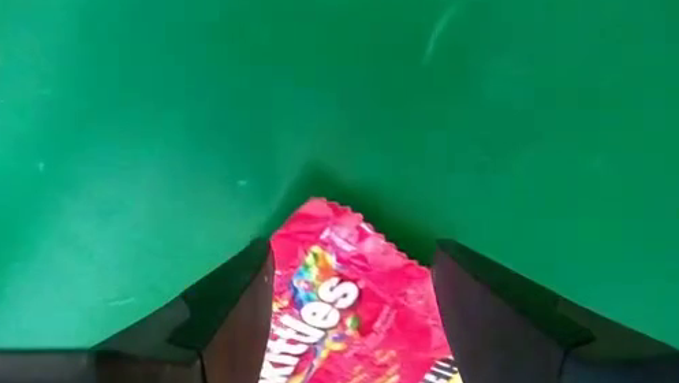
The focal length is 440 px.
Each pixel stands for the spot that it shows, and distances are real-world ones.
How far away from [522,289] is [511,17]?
6.3 centimetres

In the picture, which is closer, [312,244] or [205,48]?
[205,48]

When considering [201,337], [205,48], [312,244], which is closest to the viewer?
[201,337]

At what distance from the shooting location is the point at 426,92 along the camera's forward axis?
111 mm

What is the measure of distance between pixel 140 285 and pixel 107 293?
0.43 inches

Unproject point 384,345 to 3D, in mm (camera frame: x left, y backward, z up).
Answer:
(-13, -133, -46)

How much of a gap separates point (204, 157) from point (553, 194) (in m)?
0.101

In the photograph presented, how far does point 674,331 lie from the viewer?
17.7cm

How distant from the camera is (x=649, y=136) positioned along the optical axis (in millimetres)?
127

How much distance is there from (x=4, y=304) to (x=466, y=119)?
146mm

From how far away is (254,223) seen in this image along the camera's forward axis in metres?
0.126

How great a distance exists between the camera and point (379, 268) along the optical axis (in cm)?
12.3

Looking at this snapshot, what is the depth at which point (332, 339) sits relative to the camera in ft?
0.429

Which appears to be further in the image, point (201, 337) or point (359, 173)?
point (359, 173)

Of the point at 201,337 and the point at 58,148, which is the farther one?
the point at 58,148

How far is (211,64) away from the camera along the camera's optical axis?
3.95 inches

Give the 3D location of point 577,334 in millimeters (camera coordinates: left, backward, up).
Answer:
(-33, -64, -20)

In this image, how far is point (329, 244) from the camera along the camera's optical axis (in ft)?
0.392

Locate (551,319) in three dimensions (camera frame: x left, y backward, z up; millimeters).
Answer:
(-32, -68, -19)

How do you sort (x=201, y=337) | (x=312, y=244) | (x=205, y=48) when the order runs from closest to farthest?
(x=201, y=337) < (x=205, y=48) < (x=312, y=244)

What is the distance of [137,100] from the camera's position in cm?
10.2

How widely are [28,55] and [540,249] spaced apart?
0.151m

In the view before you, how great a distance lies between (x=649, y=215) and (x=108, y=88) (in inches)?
6.32
